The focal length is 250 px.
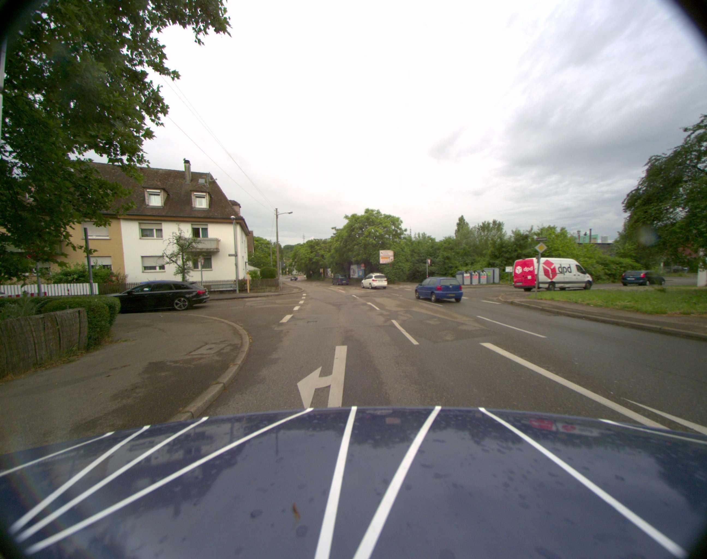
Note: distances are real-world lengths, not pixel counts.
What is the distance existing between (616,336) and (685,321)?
267 cm

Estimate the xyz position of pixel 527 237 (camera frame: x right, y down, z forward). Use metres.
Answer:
(22.66, -5.86, 32.65)

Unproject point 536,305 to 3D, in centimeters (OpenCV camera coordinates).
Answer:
(843, 105, 1153)

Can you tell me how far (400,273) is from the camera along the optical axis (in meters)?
33.3

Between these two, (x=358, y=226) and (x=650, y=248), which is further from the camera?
(x=358, y=226)

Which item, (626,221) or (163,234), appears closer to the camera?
(626,221)

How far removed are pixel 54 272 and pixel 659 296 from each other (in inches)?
807

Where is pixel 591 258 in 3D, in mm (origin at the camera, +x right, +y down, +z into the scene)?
(32337, -3293, 33966)

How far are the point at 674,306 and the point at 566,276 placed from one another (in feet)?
38.7

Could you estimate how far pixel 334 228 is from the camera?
51.3m

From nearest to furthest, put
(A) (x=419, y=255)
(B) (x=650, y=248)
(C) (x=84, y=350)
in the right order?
(C) (x=84, y=350)
(B) (x=650, y=248)
(A) (x=419, y=255)

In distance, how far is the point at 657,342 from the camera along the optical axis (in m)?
5.98

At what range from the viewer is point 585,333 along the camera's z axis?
6979 millimetres

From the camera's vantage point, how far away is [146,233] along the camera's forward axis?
21593 millimetres

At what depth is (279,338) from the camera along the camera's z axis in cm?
707

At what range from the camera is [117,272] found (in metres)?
20.8

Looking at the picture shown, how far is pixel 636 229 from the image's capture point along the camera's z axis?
11.3m

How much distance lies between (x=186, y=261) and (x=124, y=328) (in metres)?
13.3

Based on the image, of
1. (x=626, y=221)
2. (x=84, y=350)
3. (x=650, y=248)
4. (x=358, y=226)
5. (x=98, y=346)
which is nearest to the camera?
(x=84, y=350)

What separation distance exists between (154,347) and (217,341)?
4.31 ft

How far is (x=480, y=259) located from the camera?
38265 mm

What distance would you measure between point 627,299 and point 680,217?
3.65m

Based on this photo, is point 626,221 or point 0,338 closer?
point 0,338
